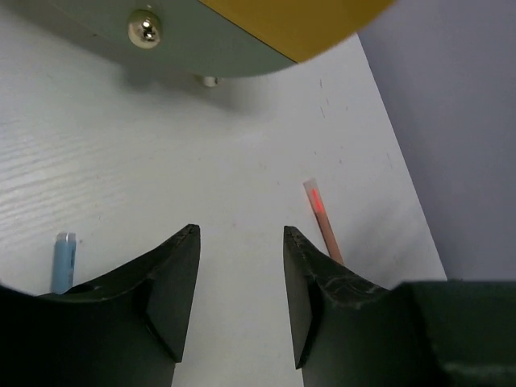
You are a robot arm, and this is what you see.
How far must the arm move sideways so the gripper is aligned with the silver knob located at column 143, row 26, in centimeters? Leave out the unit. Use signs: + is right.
-6.4
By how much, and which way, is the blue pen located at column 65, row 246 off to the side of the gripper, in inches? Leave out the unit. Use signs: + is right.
-4.5
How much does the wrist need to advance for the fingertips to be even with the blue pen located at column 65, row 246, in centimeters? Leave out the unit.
2.0
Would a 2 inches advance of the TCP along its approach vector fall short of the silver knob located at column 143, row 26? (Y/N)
Y
